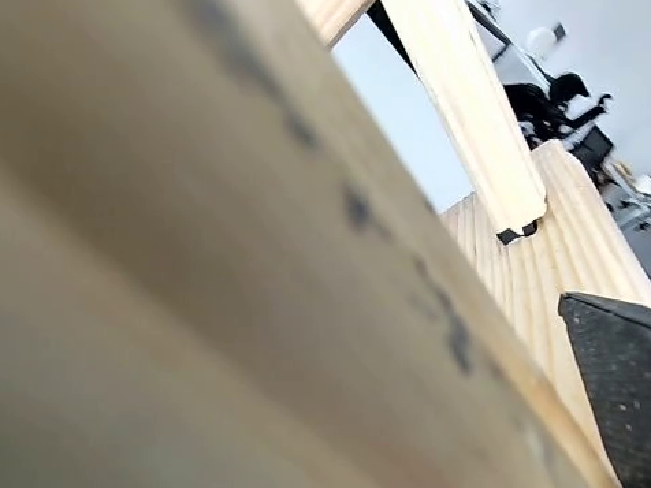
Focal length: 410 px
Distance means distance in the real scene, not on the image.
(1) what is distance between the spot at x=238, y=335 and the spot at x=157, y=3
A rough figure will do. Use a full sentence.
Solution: The spot at x=238, y=335 and the spot at x=157, y=3 are 3 cm apart.
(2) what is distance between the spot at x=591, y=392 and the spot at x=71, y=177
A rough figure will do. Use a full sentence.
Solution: The spot at x=591, y=392 and the spot at x=71, y=177 are 10 cm apart.
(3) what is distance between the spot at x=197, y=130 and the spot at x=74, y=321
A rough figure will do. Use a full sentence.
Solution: The spot at x=197, y=130 and the spot at x=74, y=321 are 2 cm apart.
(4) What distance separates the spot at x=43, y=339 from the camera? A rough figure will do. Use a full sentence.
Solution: The z-distance from the camera to the spot at x=43, y=339 is 4 cm.
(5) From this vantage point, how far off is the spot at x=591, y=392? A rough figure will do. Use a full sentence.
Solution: In this image, the depth of the spot at x=591, y=392 is roughly 8 cm.
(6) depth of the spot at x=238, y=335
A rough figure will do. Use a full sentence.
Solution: Relative to the camera, the spot at x=238, y=335 sits at a depth of 4 cm.
